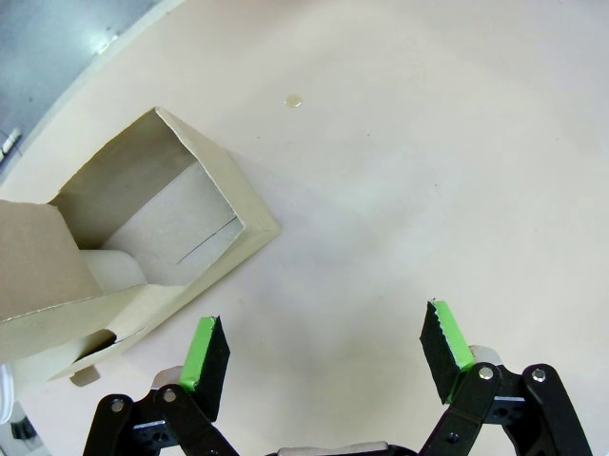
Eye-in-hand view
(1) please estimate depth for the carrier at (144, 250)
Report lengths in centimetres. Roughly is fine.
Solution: 26 centimetres, roughly.
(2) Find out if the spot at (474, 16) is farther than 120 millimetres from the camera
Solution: Yes
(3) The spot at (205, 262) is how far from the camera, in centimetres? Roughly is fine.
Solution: Around 25 centimetres.
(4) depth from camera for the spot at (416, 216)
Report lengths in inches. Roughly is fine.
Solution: That's 9 inches.
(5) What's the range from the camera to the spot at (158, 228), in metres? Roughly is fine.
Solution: I'd say 0.26 metres.
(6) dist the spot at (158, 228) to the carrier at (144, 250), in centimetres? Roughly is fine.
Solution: My estimate is 2 centimetres.
